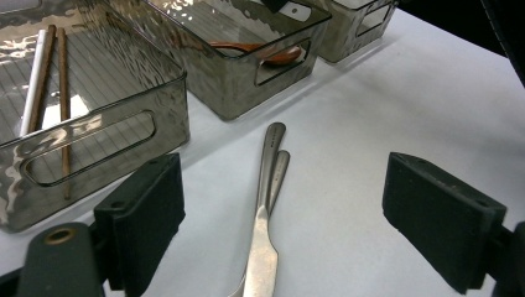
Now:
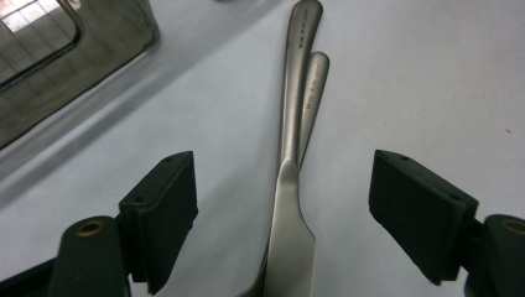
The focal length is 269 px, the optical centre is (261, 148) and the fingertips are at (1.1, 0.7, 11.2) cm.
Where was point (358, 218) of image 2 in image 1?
[310, 250]
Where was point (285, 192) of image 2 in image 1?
[259, 225]
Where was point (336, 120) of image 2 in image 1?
[294, 188]
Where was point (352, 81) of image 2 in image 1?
[304, 167]
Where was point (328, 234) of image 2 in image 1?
[290, 259]
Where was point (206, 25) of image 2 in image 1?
[217, 134]
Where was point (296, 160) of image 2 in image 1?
[267, 207]
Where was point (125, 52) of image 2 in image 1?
[169, 146]
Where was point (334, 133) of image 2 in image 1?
[293, 196]
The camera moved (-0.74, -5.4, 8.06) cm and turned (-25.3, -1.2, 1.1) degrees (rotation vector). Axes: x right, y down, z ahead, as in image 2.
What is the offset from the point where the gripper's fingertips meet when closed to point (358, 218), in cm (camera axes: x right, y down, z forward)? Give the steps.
Match in image 1: (310, 250)
Lens distortion: small
With the camera's turn undone = (310, 250) rotated by (25.3, 1.2, -1.1) degrees = (313, 126)
Disparity in y = 126 − 218 = -92 px
Pixels from centre = 126 − 148 = -22 px
Depth = (focal length × move down − pixels from centre × move ahead) / disparity = (269 × (-5.4) − (-22) × 8.06) / (-92) = (-1452.6 − (-177.32)) / (-92) = -1275.28 / (-92) = 13.9 cm
Right of the camera = (x − centre x) × depth / focal length = (358 − 261) × 13.9 / 269 = 5.0 cm
Down from the camera = (y − centre y) × depth / focal length = (218 − 148) × 13.9 / 269 = 3.6 cm
Offset = (right, down, depth) − fingertips = (5.0, 3.6, 13.9) − (1.1, 0.7, 11.2) = (3.9, 2.9, 2.7) cm
Would closing now pinch that exact spot? no
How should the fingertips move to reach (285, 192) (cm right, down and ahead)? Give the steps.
Match in image 1: (259, 225)
Lens distortion: small
With the camera's turn undone = (259, 225) rotated by (25.3, 1.2, -1.1) degrees = (265, 104)
Disparity in y = 104 − 192 = -88 px
Pixels from centre = 104 − 148 = -44 px
Depth = (focal length × move down − pixels from centre × move ahead) / disparity = (269 × (-5.4) − (-44) × 8.06) / (-88) = (-1452.6 − (-354.64)) / (-88) = -1097.96 / (-88) = 12.5 cm
Right of the camera = (x − centre x) × depth / focal length = (285 − 261) × 12.5 / 269 = 1.1 cm
Down from the camera = (y − centre y) × depth / focal length = (192 − 148) × 12.5 / 269 = 2.0 cm
Offset = (right, down, depth) − fingertips = (1.1, 2.0, 12.5) − (1.1, 0.7, 11.2) = (0.0, 1.3, 1.3) cm
Would closing now pinch that exact spot? maybe
